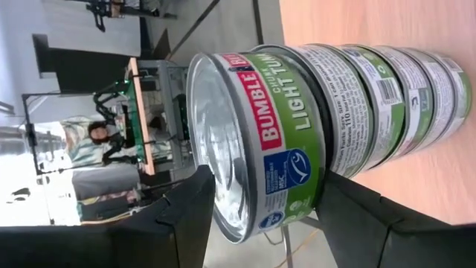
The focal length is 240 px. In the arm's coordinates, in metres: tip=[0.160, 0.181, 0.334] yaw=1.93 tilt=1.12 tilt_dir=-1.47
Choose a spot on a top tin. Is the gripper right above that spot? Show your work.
Top tin: at (256, 141)
Where the gripper would land: (262, 178)
Error right in the picture ≈ 0.019 m, after correcting for the viewing angle (in raw pixels, the point is left of the landing spot)
Error up in the picture ≈ 0.020 m
Picture right, in the arm's axes = (cos(yaw), sin(yaw)) = (cos(1.93), sin(1.93)) = (-0.352, 0.936)
Picture up, in the arm's axes = (-sin(yaw), cos(yaw)) = (-0.936, -0.352)
Move = error right * picture right + error up * picture up = 0.019 * (-0.352, 0.936) + 0.020 * (-0.936, -0.352) = (-0.025, 0.011) m
New position = tip + move = (0.160, 0.181) + (-0.025, 0.011) = (0.135, 0.192) m
Distance to move = sqrt((-0.025)^2 + 0.011^2) = 0.027 m
Lined up (within 0.02 m)? 0.027 >= 0.02, so no
